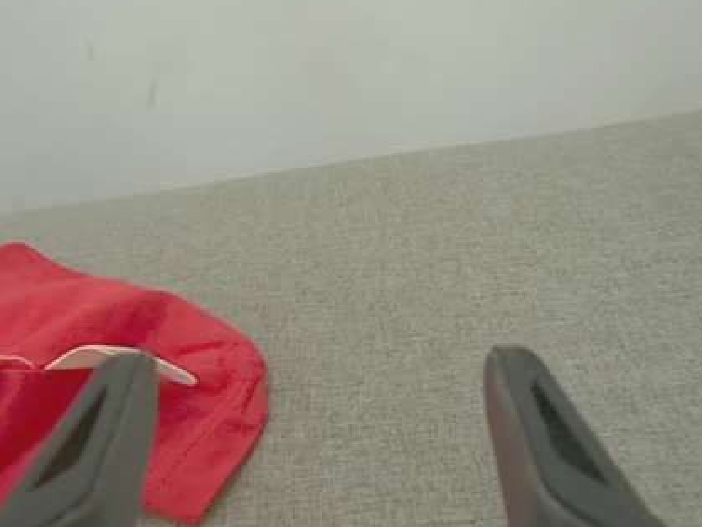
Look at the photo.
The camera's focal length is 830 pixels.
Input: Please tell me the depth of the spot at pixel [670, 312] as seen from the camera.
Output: The camera's distance to the spot at pixel [670, 312] comes out to 26.4 cm.
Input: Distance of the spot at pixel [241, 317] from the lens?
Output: The depth of the spot at pixel [241, 317] is 29.0 cm.
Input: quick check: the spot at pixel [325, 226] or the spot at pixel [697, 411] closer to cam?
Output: Between the spot at pixel [325, 226] and the spot at pixel [697, 411], the one that comes first in depth is the spot at pixel [697, 411].
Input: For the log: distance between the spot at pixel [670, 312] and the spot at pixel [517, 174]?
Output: Measured point to point, the spot at pixel [670, 312] and the spot at pixel [517, 174] are 13.1 cm apart.
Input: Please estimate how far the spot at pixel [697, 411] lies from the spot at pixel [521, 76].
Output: The actual distance between the spot at pixel [697, 411] and the spot at pixel [521, 76] is close to 40.4 cm.
